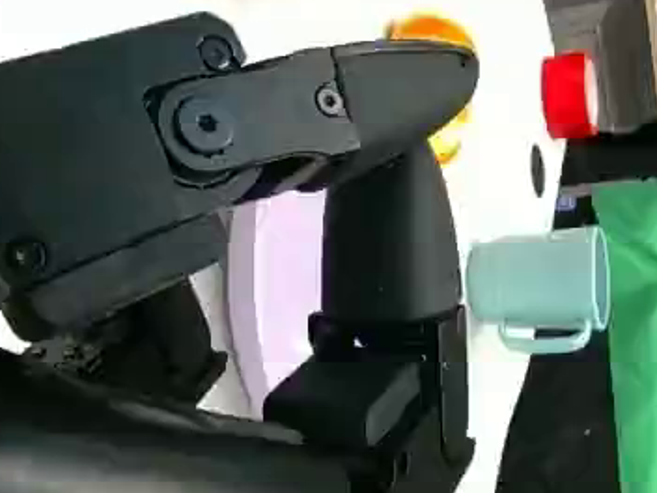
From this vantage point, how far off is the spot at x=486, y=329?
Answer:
Looks like 59.7cm.
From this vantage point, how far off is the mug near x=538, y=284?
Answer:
Looks like 53.8cm.
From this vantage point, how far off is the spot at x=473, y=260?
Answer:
Looks like 57.2cm.
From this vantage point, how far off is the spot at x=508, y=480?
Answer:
Looks like 92.7cm.
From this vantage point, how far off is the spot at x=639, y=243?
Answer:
Looks like 112.1cm.
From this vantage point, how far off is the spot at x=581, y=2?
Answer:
Looks like 196.6cm.
